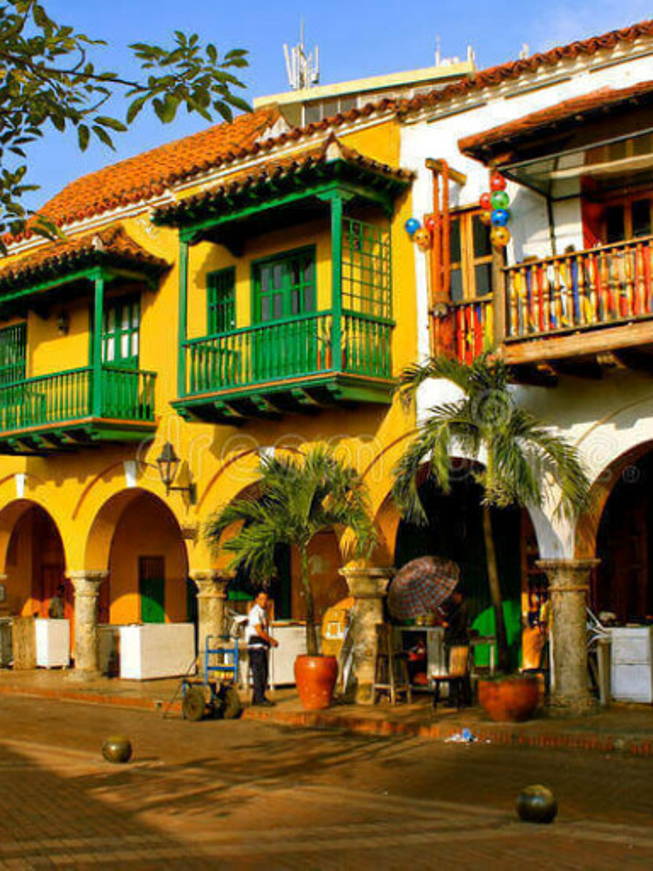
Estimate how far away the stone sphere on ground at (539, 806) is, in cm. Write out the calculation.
Endpoints: (515, 804), (558, 804)
Physical size ≈ 29.7 cm
Size in pixels = 558 − 515 = 43 px
Focal length ≈ 1170 px
Depth = focal length × physical size / size in pixels = 1170 × 29.7 / 43 = 808.1 cm
